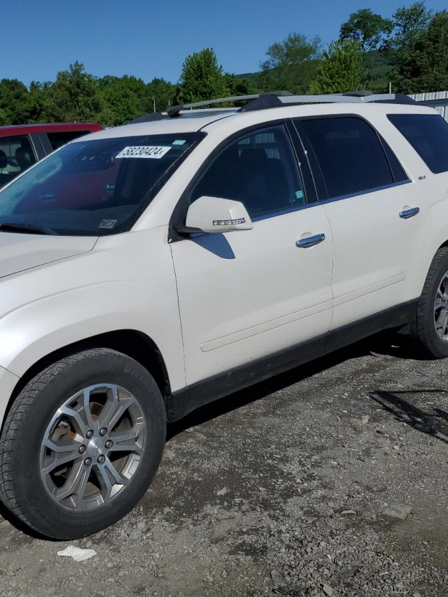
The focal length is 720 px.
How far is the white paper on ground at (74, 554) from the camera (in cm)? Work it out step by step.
Edges: (58, 551), (93, 557)
Physical span: about 15.3 cm
Span in pixels = sqrt((93 - 58)^2 + (557 - 551)^2) = 36 px
Depth = focal length * physical span / span in pixels = 720 * 15.3 / 36 = 306.0 cm
